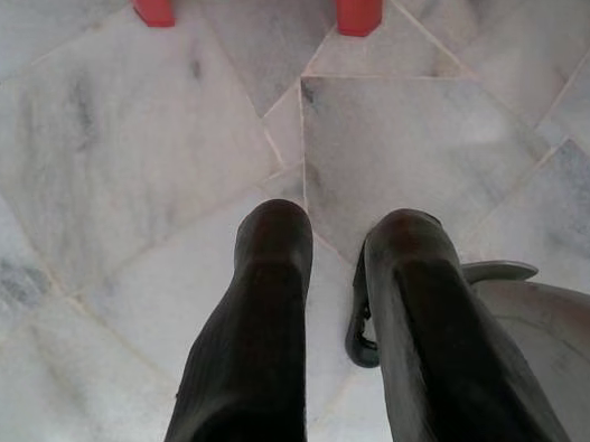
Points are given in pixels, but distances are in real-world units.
As the crow flies, the point at (94, 224) to the point at (37, 252) is 0.092 m.
The distance from the camera to the point at (347, 217) is 0.636 m.
The camera sees the point at (242, 62) at a depth of 0.638 m.
The estimated depth of the point at (37, 252) from the camera is 0.657 m.
